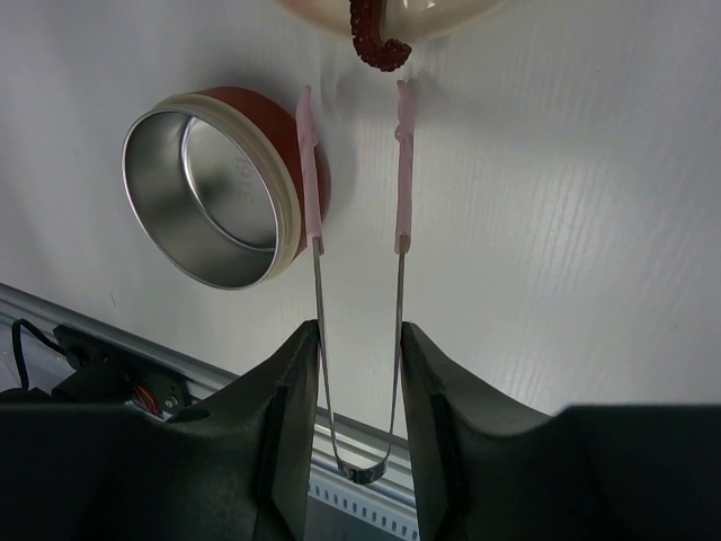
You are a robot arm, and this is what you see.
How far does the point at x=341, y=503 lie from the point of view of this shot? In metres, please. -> ~0.462 m.
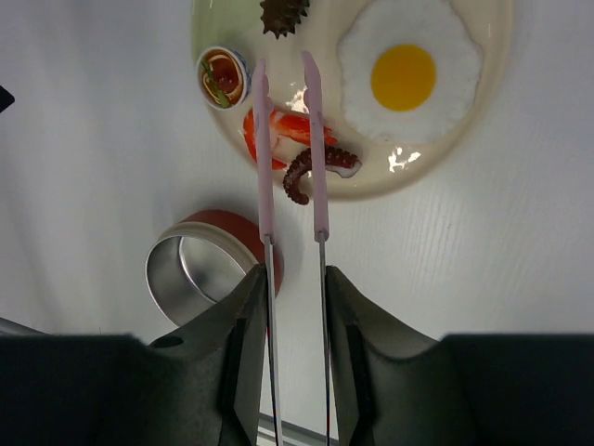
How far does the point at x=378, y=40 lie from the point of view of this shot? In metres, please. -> ~0.226 m.
